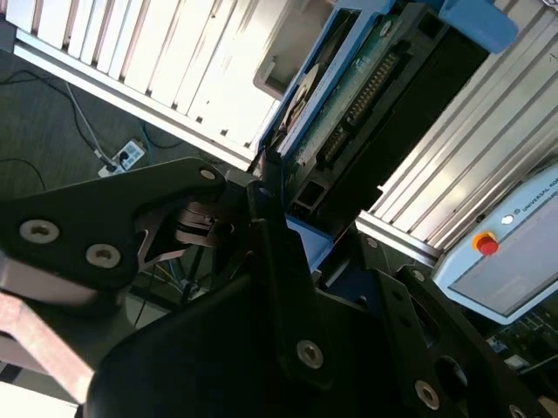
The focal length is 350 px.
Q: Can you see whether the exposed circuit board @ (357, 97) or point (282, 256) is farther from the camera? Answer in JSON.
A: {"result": "exposed circuit board @ (357, 97)"}
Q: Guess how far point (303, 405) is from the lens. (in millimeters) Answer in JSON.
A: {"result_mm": 64}
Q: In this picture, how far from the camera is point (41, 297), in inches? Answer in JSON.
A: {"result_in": 2.6}
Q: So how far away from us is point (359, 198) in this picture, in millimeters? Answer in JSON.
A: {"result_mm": 130}
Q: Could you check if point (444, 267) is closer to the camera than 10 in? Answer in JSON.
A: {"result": false}
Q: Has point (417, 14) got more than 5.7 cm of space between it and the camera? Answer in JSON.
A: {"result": true}
